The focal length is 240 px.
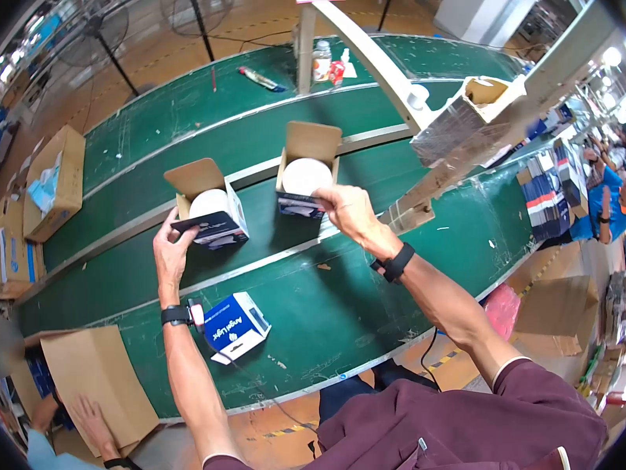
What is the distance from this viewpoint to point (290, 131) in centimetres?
47.1

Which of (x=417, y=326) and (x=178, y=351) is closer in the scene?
(x=178, y=351)

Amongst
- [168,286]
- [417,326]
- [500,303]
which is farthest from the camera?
[500,303]

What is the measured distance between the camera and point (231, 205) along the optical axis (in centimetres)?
55.7

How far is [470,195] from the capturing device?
0.751 metres

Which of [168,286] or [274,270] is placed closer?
[168,286]

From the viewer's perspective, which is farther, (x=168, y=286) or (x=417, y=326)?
(x=417, y=326)

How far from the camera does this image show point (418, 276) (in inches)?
13.97

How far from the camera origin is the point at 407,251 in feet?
1.223

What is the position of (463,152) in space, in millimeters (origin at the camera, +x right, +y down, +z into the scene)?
(168, -92, 219)

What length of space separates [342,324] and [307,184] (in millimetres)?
394

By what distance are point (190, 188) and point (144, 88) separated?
205.3 cm

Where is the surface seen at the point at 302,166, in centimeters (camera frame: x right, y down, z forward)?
(-2.5, -16.9, 57.9)

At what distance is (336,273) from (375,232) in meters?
0.304

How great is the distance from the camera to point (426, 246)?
0.709 metres

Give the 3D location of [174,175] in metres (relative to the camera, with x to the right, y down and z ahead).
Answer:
(-0.286, -0.121, 0.427)

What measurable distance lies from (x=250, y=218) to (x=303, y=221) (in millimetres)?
154

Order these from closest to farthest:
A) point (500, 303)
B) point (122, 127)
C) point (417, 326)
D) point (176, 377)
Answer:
1. point (176, 377)
2. point (417, 326)
3. point (122, 127)
4. point (500, 303)

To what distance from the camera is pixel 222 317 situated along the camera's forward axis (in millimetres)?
490

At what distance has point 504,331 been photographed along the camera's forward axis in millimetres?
896

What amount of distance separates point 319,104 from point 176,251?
682mm

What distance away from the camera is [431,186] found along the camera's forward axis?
32.9cm

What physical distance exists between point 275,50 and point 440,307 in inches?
44.17
